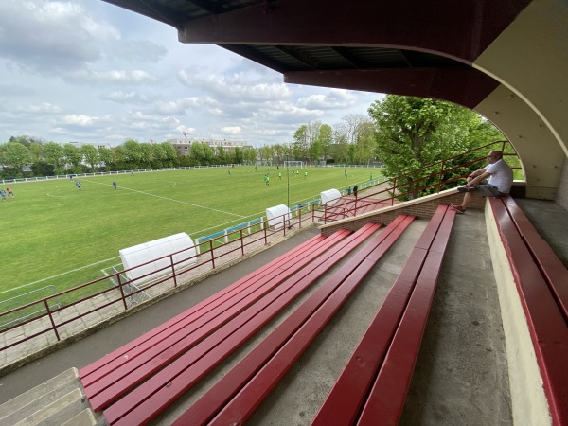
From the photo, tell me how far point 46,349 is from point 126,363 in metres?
2.84

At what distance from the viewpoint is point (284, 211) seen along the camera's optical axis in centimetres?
1652

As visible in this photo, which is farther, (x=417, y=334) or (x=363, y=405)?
(x=417, y=334)

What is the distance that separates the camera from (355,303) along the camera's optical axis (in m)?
3.51

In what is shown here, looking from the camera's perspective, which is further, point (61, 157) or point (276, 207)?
point (61, 157)

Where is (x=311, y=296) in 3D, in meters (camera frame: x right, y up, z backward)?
(0.43, -1.29, -3.81)

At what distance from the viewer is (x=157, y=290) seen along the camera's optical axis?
9.27 metres

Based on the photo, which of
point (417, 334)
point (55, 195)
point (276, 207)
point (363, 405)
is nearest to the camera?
point (363, 405)

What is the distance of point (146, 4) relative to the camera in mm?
4059

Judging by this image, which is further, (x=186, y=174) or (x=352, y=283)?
(x=186, y=174)

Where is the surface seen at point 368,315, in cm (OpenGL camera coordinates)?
(110, -134, -322)

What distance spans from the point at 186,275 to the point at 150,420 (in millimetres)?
7992

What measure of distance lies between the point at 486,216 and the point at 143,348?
777 centimetres

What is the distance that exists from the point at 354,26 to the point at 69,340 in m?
8.30

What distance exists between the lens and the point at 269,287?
5.32 m

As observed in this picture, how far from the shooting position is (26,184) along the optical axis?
55.5 metres

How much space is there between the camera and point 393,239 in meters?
5.68

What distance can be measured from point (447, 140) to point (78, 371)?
17505 millimetres

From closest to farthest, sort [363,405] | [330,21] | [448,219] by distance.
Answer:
[363,405] < [330,21] < [448,219]

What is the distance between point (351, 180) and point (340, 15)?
4349 cm

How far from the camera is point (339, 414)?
72.0 inches

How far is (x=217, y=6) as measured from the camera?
4.19 metres

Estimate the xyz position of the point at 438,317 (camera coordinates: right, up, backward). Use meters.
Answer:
(1.77, -1.20, -2.83)
